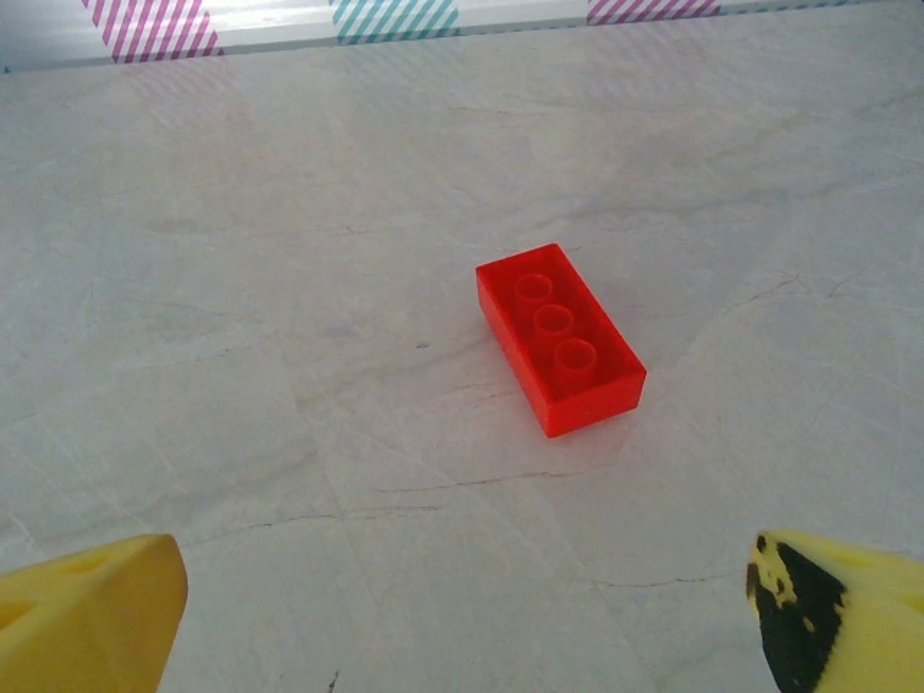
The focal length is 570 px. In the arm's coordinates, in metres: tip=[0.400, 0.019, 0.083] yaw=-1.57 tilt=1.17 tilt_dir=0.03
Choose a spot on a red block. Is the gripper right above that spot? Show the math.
Red block: pixel (560, 337)
Going straight down, the gripper lands at: (485, 660)
Error right in the picture ≈ 0.028 m
Error up in the picture ≈ 0.086 m
Picture right, in the arm's axes = (cos(yaw), sin(yaw)) = (cos(-1.57), sin(-1.57)) = (0.001, -1.000)
Picture up, in the arm's axes = (-sin(yaw), cos(yaw)) = (1.000, 0.001)
Move = error right * picture right + error up * picture up = 0.028 * (0.001, -1.000) + 0.086 * (1.000, 0.001) = (0.086, -0.028) m
Target = tip + move = (0.400, 0.019) + (0.086, -0.028) = (0.486, -0.009) m
Length of the move = sqrt(0.086^2 + (-0.028)^2) = 0.090 m
Lined up (within 0.02 m)? 0.090 >= 0.02, so no
